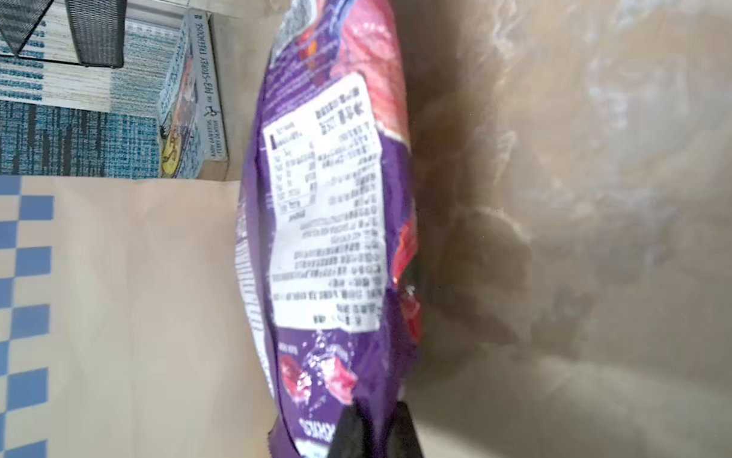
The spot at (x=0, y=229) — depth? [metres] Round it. 0.17 meters.
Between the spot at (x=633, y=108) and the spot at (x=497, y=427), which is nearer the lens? The spot at (x=633, y=108).
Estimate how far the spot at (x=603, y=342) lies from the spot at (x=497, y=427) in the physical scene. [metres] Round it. 0.04 meters.
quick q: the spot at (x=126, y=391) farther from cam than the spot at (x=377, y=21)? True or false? True.
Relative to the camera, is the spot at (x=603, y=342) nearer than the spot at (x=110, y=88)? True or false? True.
